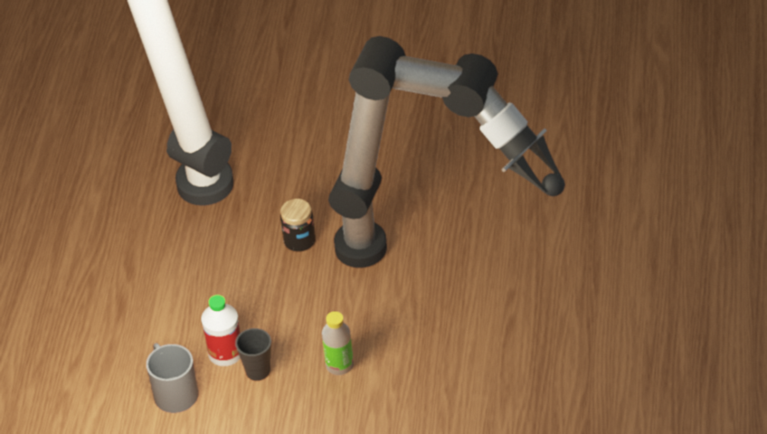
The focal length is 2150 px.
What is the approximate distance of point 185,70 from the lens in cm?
407.2

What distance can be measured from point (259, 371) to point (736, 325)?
35.47 inches

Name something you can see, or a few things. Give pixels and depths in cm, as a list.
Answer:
- cup (254, 353): 403.4 cm
- ball (553, 184): 388.3 cm

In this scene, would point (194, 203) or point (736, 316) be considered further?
point (194, 203)

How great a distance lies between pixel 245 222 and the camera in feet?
14.10

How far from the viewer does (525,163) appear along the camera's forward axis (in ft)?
12.71

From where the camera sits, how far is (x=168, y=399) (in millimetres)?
3952

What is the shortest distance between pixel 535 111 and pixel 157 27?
90.5 centimetres

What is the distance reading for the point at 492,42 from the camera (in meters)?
4.62

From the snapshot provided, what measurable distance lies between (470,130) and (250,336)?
72.8 cm

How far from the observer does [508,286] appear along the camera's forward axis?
13.604 feet

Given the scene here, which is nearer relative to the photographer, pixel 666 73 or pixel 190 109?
pixel 190 109

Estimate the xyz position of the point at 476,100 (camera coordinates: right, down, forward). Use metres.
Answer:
(0.166, -0.208, 3.846)

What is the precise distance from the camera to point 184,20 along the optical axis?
15.475ft

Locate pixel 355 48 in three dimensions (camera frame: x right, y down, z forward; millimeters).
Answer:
(-61, -362, 4626)

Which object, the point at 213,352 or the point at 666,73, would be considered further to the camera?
the point at 666,73

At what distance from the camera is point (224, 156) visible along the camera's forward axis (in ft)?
14.08

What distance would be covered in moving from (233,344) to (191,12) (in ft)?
3.29
